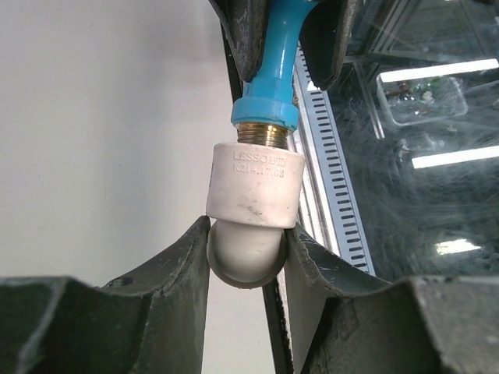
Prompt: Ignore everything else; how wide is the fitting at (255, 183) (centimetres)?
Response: 3.6 cm.

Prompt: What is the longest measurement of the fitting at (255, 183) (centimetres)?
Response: 6.5 cm.

